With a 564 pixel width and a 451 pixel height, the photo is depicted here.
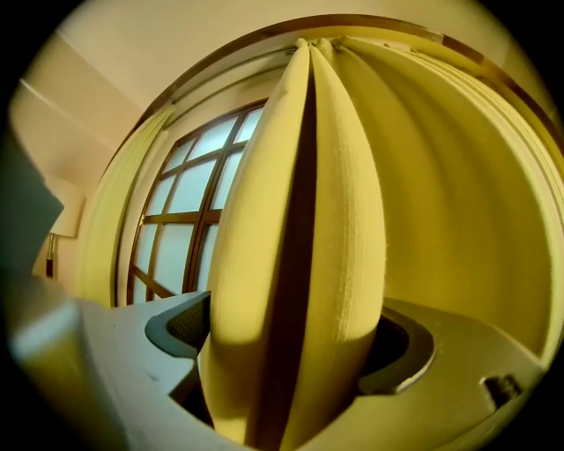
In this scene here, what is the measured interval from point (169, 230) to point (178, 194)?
15.2 centimetres

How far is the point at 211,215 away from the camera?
0.34 m

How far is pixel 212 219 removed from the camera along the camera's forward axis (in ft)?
1.09

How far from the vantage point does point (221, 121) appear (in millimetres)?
528

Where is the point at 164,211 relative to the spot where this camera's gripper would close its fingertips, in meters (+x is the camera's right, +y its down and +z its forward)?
(-0.491, -0.126, 0.337)

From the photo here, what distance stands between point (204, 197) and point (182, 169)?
304mm

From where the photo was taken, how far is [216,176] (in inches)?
14.99

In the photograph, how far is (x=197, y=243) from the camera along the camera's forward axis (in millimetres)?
324

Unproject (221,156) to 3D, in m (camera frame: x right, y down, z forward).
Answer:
(-0.220, -0.259, 0.413)

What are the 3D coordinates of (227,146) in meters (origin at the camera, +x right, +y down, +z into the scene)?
(-0.206, -0.305, 0.423)

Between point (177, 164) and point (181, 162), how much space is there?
47 mm

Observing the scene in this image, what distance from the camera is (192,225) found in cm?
36.0

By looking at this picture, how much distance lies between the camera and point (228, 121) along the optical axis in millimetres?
509

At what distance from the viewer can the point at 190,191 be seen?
41.8cm

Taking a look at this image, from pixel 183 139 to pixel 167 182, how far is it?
0.36m

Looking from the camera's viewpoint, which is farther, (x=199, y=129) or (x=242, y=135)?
(x=199, y=129)

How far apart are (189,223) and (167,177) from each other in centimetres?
43.2

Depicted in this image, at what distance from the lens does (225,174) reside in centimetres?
37.8

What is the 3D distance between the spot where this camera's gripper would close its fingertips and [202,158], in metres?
0.59

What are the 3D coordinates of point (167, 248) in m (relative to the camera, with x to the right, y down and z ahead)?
(-0.405, 0.069, 0.377)

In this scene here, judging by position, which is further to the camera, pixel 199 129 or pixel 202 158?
pixel 199 129

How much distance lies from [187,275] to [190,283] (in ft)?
0.08
